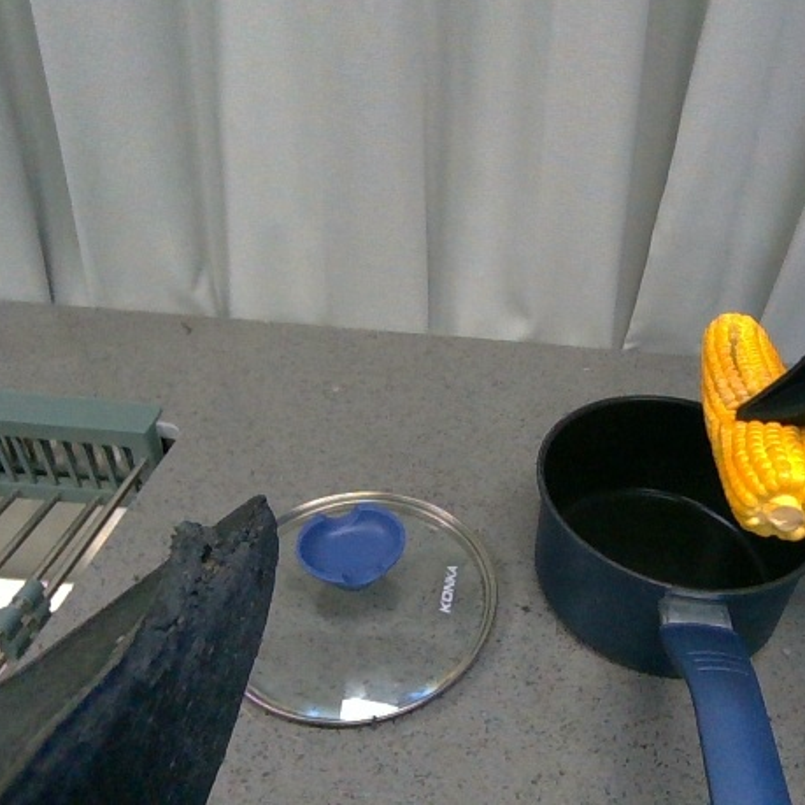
Q1. what sideways move puts the gripper in line with the corn?
A) left: 4.4 inches
B) right: 4.4 inches
A1. B) right: 4.4 inches

Q2. From this vantage point, how far off is the corn?
A) 24.5 inches
B) 12.1 inches
A2. B) 12.1 inches

